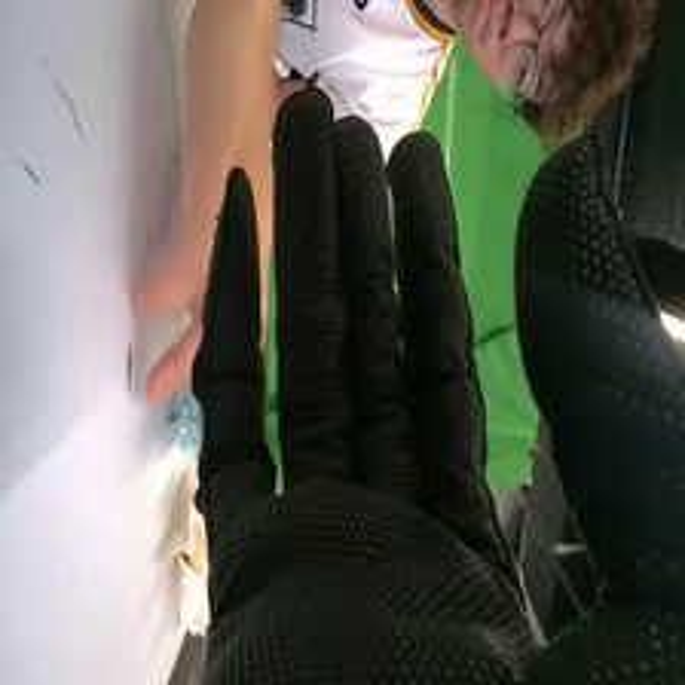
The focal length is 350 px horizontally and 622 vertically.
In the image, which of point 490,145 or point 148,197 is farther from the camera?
point 490,145

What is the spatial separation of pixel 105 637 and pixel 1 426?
3.74 inches

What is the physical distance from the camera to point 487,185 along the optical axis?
1.623 m

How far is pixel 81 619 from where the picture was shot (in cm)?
17.2

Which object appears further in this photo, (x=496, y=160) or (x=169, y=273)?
(x=496, y=160)

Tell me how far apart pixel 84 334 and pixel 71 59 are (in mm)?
72

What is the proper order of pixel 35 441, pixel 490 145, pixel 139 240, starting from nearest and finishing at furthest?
1. pixel 35 441
2. pixel 139 240
3. pixel 490 145

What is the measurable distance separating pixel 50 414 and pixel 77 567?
48 millimetres

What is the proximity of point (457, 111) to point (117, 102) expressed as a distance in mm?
1629

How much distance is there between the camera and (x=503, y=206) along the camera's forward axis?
5.347 ft

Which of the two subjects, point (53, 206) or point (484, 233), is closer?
point (53, 206)

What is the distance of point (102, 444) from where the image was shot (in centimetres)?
18.3

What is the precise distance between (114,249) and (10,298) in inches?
2.37

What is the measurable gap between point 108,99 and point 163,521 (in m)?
0.160

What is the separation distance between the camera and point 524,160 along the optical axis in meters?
1.604

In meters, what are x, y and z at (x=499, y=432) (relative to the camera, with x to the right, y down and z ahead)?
(0.790, 0.268, 1.766)

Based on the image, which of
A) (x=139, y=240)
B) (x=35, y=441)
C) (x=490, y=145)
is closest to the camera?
(x=35, y=441)

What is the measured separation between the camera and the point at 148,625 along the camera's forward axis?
0.761ft

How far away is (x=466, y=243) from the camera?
165.4 cm

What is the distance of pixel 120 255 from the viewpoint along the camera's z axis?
0.194 m

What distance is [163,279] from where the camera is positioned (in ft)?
0.692

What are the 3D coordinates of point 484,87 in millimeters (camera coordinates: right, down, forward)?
(637, -653, 1578)

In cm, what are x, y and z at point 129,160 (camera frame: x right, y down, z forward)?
(-12.6, -5.9, 20.0)
